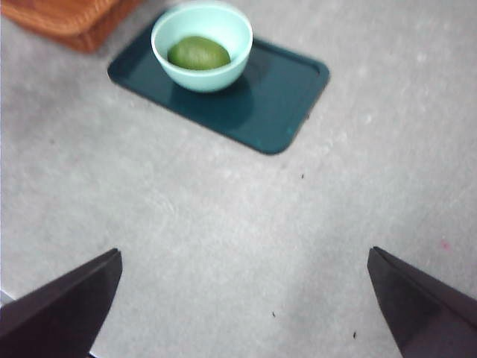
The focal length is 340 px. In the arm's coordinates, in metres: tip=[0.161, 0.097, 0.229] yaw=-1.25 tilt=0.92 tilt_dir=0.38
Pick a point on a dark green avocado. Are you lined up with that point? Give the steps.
Dark green avocado: at (198, 54)
Where the gripper would land if lowered vertically: (259, 334)
Error right in the image ≈ -0.067 m
Error up in the image ≈ 0.296 m
Image right, in the arm's axes = (cos(yaw), sin(yaw)) = (cos(-1.25), sin(-1.25)) = (0.315, -0.949)
Image up, in the arm's axes = (-sin(yaw), cos(yaw)) = (0.949, 0.315)
Move = error right × image right + error up × image up = -0.067 × (0.315, -0.949) + 0.296 × (0.949, 0.315) = (0.260, 0.157) m
Goal = tip + move = (0.161, 0.097) + (0.260, 0.157) = (0.421, 0.254) m
Length of the move = √(0.260² + 0.157²) = 0.304 m
Lined up (within 0.02 m)? 0.304 ≥ 0.02, so no
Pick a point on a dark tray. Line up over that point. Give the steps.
Dark tray: at (275, 104)
Where the gripper would land if lowered vertically: (259, 334)
Error right in the image ≈ 0.024 m
Error up in the image ≈ 0.265 m
Image right, in the arm's axes = (cos(yaw), sin(yaw)) = (cos(-1.25), sin(-1.25)) = (0.315, -0.949)
Image up, in the arm's axes = (-sin(yaw), cos(yaw)) = (0.949, 0.315)
Move = error right × image right + error up × image up = 0.024 × (0.315, -0.949) + 0.265 × (0.949, 0.315) = (0.259, 0.061) m
Goal = tip + move = (0.161, 0.097) + (0.259, 0.061) = (0.420, 0.158) m
Length of the move = √(0.259² + 0.061²) = 0.266 m
Lined up already (within 0.02 m)? 0.266 ≥ 0.02, so no
